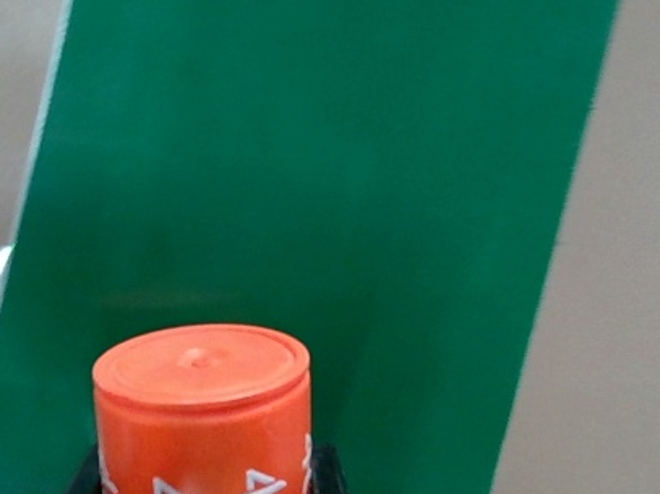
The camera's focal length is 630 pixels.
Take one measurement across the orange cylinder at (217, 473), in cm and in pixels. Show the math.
Actual span ~ 4.2 cm
Endpoints: (102, 477), (308, 471)
Apparent span = sqrt((308 - 102)**2 + (477 - 471)**2) = 206 px
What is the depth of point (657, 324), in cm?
27.5
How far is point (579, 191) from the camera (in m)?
0.263
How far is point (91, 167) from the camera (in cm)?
16.0
